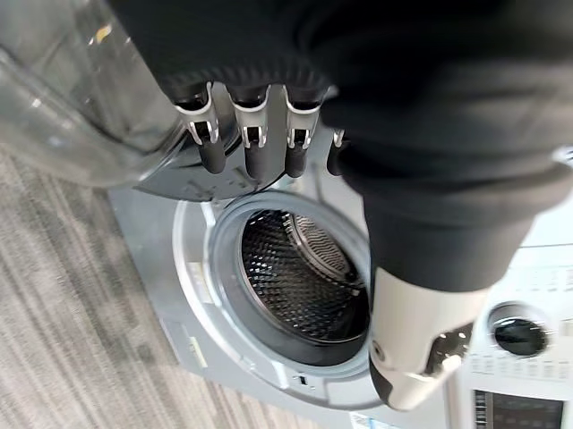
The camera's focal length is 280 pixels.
Depth to the spot at 10,131, please. Tell me briefly.
=> Estimated at 27.2 cm.
Checking: how far is the spot at 174,191 from my camera right now? Answer in a sentence.
=> It's roughly 41.1 cm from the lens.
Which is nearest the camera out of the spot at 53,51 and the spot at 218,183? Answer in a sentence.
=> The spot at 53,51 is in front.
Are the camera and the spot at 25,141 more than 10 cm apart? Answer yes or no.
=> yes
Say the depth of the spot at 426,374. Tell me briefly.
=> About 7.7 cm.
is the spot at 429,295 further away than 4 cm from cam
Answer yes or no.
=> yes
